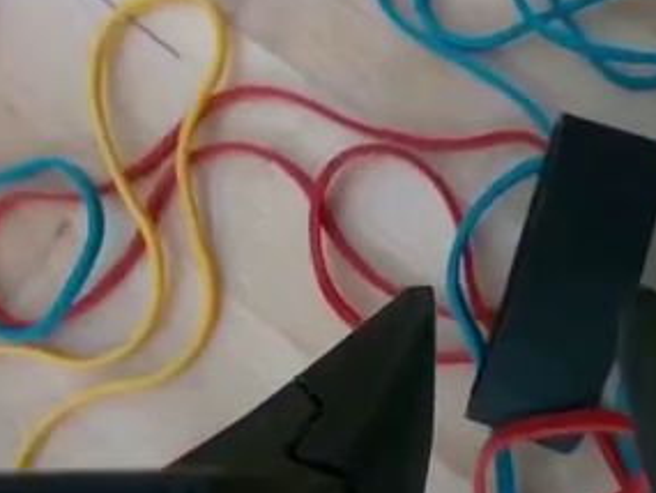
> Range to the surface at (491, 203)?
(1) 2.5 in
(2) 5.5 in
(3) 12.1 in
2
> What depth does the camera see the surface at (136, 425) at?
(1) 10.4 in
(2) 16.4 in
(3) 6.6 in
3
> Depth estimate for the surface at (182, 19), please.
(1) 24.7 in
(2) 6.5 in
(3) 10.2 in
(4) 15.9 in
2
> Which is closer: the surface at (369, 448), the surface at (542, 406)?
(1) the surface at (542, 406)
(2) the surface at (369, 448)
2
> distance camera the surface at (638, 298)
(1) 2.0 in
(2) 3.8 in
(3) 7.3 in
2
> Tell me how far into the scene the surface at (14, 268) sits, measured from the camera.
(1) 4.7 in
(2) 7.1 in
(3) 10.8 in
2
> How far does the surface at (14, 268) sit from the surface at (136, 425)?
(1) 1.1 in
(2) 1.8 in
(3) 3.0 in
(4) 4.9 in
2
